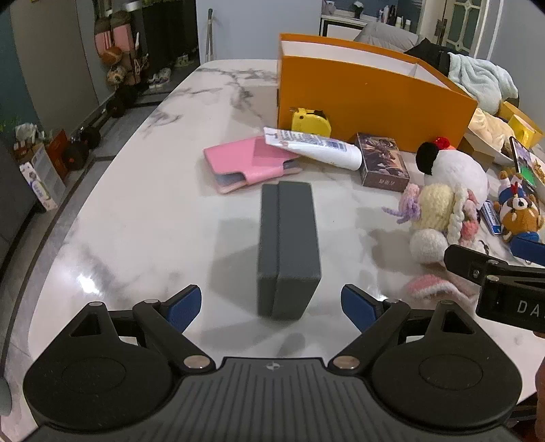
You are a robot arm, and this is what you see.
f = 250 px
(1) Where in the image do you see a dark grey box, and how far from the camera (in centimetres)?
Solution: 288,248, 13.9 cm
